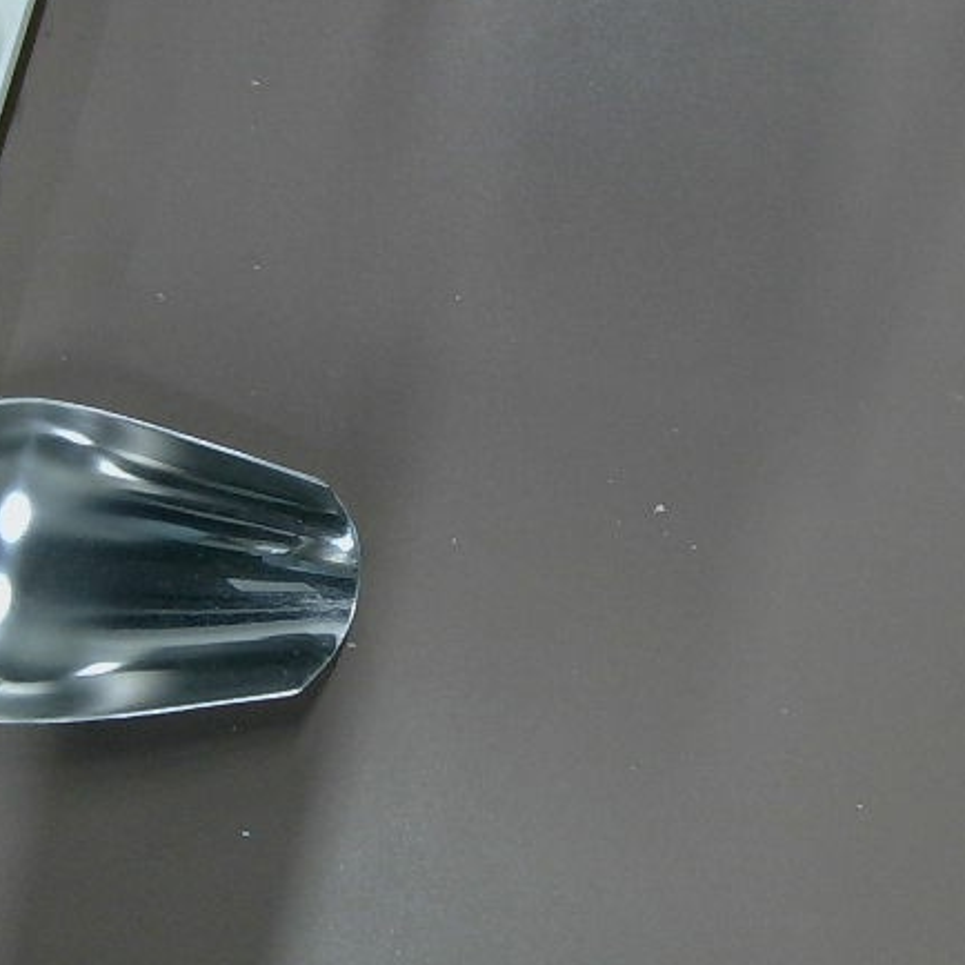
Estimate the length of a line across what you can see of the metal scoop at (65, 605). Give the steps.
True size ≈ 10.1 cm
Opposite edges: (65, 403), (65, 721)
Size in pixels = 721 - 403 = 318 px
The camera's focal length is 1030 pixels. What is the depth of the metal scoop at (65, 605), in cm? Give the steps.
Distance from the camera = focal length · true size / size in pixels = 1030 · 10.1 / 318 = 32.7 cm
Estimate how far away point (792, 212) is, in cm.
35.5
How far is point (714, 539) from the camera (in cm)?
35.0
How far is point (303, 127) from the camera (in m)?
0.355
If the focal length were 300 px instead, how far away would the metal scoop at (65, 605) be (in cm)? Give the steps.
Distance from the camera = focal length · true size / size in pixels = 300 · 10.1 / 318 = 9.5 cm
